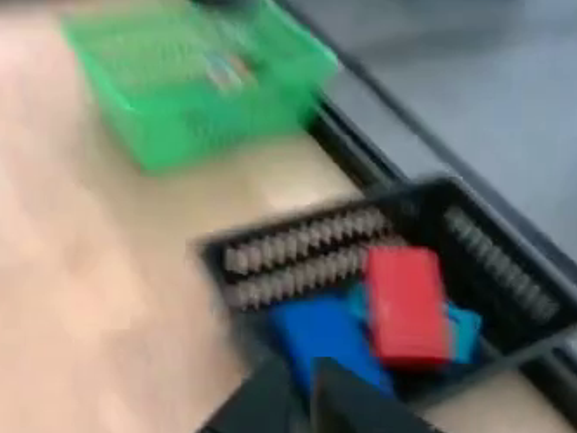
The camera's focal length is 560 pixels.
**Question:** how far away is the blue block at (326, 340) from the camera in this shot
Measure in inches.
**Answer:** About 11 inches.

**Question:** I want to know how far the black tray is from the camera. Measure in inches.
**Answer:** About 11 inches.

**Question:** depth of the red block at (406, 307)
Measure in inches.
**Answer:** About 11 inches.

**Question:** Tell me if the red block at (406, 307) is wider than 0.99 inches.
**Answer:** Yes.

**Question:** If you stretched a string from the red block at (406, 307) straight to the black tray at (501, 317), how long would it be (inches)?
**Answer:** About 2 inches.

